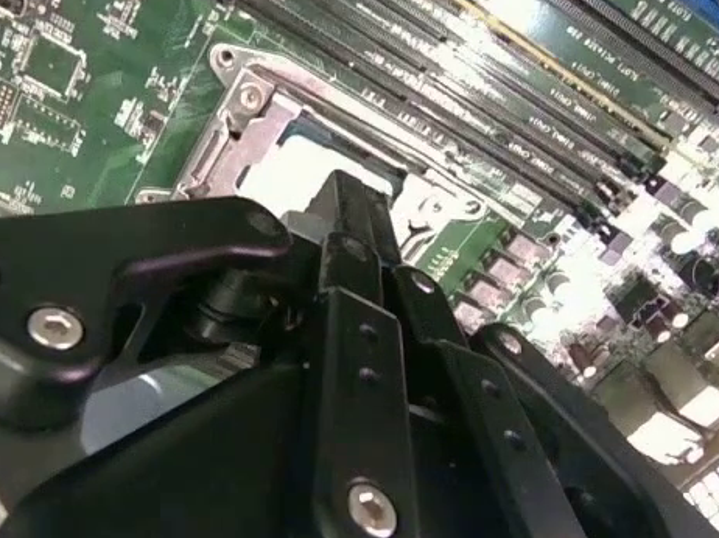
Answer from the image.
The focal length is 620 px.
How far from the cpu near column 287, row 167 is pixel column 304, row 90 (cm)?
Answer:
2.4
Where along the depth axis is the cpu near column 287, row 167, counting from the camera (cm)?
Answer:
19.5
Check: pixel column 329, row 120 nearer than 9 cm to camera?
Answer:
No.
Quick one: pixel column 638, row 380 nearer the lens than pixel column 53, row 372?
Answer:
No.
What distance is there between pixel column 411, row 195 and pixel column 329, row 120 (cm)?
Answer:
3.6
